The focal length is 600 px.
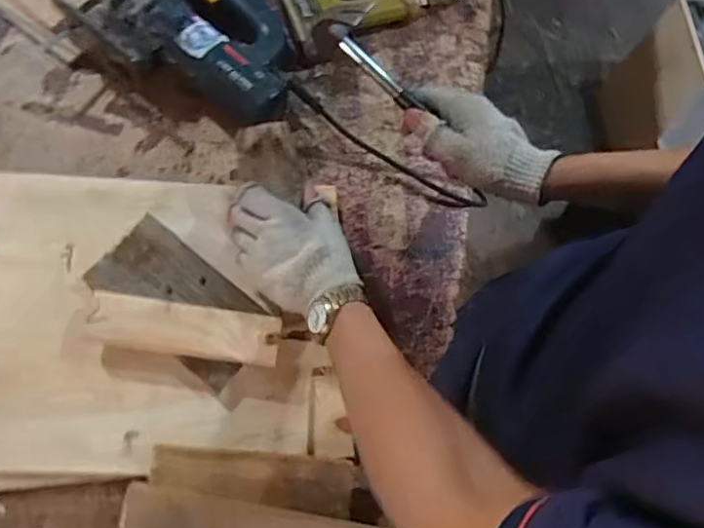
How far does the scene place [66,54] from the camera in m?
0.667

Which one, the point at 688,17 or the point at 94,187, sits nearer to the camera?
the point at 94,187

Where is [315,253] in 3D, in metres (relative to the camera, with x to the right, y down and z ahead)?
(-0.033, -0.010, 0.539)

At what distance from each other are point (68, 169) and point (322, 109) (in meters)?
0.278

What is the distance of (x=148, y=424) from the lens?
57.2 centimetres

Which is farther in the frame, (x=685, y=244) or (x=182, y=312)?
(x=182, y=312)

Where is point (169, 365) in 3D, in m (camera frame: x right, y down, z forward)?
(-0.176, 0.097, 0.582)

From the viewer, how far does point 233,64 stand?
62.1 centimetres

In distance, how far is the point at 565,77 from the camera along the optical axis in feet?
4.921

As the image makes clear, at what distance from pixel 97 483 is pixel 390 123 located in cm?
47.9

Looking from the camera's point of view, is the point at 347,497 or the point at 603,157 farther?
the point at 347,497

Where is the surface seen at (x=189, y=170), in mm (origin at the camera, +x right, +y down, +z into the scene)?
(-179, -103, 659)

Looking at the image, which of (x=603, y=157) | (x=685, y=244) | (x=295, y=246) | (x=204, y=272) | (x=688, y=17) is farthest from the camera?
(x=688, y=17)

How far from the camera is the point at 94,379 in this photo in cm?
57.7

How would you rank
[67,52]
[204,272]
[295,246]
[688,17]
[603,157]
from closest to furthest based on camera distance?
1. [603,157]
2. [295,246]
3. [204,272]
4. [67,52]
5. [688,17]

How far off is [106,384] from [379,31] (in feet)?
1.609

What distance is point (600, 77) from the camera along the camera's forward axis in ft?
4.864

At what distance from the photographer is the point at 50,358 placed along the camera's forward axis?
22.80 inches

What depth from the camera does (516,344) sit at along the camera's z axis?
1.323ft

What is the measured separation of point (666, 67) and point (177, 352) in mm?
1172

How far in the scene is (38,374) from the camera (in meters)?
0.574

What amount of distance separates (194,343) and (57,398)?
13.8 centimetres

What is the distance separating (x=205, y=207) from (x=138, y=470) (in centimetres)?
25.9
